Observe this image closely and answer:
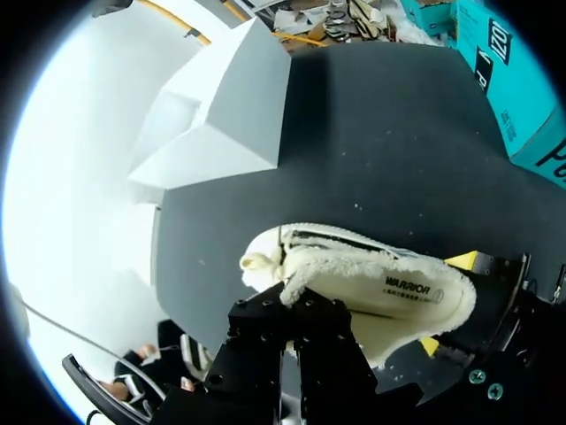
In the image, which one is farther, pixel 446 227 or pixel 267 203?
pixel 267 203

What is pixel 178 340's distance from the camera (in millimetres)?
934

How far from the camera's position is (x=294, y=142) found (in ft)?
0.885

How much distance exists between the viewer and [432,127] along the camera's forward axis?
0.176 m

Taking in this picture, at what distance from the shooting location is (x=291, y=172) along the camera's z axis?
266 millimetres

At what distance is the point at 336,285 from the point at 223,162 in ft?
0.754

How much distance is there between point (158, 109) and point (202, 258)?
0.440m

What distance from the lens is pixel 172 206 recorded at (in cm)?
42.0

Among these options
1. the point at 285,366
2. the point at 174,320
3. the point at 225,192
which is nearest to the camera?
the point at 285,366

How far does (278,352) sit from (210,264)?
29.6 cm

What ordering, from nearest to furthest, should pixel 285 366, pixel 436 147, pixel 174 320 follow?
pixel 436 147, pixel 285 366, pixel 174 320

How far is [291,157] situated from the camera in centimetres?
26.9

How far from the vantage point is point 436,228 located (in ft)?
0.551

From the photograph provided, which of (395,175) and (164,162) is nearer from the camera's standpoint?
(395,175)

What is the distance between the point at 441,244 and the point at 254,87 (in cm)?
31.2

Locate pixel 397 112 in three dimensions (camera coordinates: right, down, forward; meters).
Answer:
(0.149, -0.149, 0.201)

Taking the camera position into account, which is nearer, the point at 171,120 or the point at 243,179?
the point at 243,179

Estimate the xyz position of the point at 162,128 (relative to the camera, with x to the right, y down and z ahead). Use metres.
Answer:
(-0.368, -0.257, 0.392)

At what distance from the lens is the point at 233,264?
0.294 m

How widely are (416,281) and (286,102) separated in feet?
1.107

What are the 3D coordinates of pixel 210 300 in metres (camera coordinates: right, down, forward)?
(-0.155, 0.157, 0.312)

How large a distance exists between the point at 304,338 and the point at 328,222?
17.3 centimetres

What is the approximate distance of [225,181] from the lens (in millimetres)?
328
